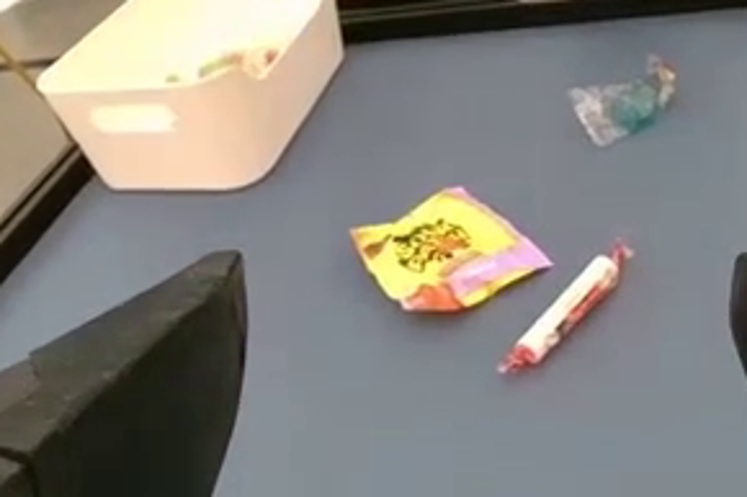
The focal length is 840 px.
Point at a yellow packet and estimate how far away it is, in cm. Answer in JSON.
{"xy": [444, 256], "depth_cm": 40.6}
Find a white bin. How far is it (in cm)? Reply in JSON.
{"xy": [173, 137], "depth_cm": 49.5}
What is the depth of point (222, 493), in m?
0.334
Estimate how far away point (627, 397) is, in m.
0.330
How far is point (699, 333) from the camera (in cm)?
34.8
